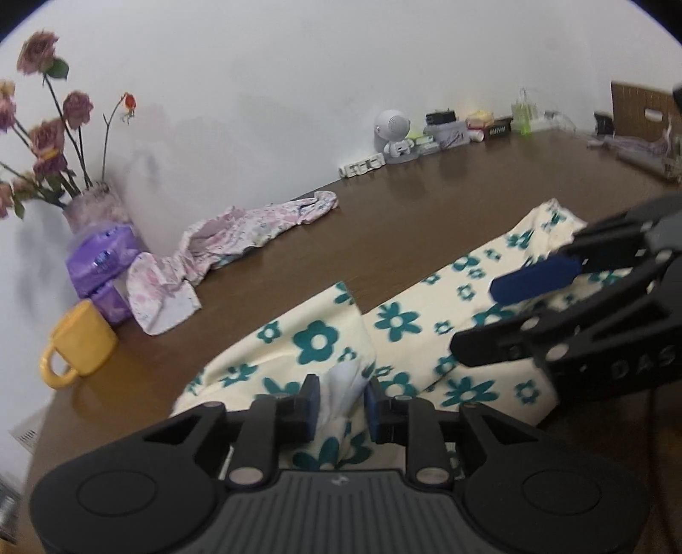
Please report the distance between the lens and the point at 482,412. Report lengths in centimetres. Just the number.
8.9
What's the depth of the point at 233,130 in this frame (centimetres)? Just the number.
59.2
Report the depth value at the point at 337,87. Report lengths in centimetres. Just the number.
62.1
